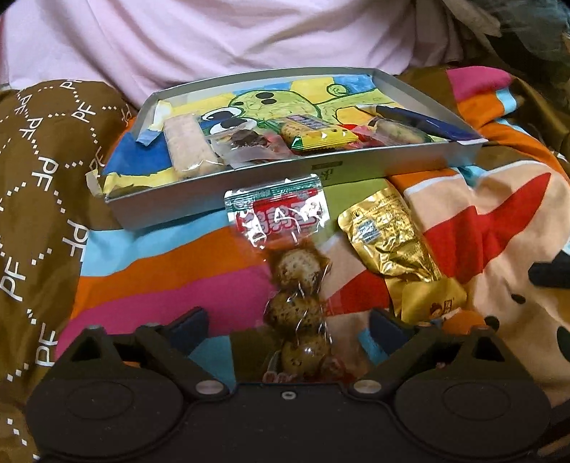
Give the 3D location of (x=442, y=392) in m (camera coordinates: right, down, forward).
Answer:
(0.038, 0.039, 0.048)

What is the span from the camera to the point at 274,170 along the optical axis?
178 millimetres

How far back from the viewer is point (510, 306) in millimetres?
136

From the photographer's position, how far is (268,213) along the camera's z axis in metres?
0.174

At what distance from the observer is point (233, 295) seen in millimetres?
160

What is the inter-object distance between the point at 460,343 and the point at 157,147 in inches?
11.87

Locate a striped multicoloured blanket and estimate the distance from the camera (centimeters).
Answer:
(160,270), 17.7 centimeters

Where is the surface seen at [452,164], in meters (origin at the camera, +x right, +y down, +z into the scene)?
(0.163, -0.067, 0.221)

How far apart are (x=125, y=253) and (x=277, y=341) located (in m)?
0.147

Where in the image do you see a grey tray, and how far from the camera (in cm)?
(202, 198), 18.5 cm

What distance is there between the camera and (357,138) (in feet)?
0.691

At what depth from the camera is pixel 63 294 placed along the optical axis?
15.5 centimetres

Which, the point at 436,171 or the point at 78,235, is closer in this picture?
the point at 78,235

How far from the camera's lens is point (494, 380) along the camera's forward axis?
0.047 meters

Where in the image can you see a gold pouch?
(386, 234)

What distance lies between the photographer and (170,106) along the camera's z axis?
33.0cm

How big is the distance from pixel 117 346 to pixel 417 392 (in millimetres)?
94

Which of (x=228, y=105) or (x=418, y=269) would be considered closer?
(x=418, y=269)

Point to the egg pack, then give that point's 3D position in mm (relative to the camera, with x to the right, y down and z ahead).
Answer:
[296,284], at (7, 31, 156)

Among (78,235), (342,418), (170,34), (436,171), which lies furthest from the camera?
(170,34)

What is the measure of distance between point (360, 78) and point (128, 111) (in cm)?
34.8
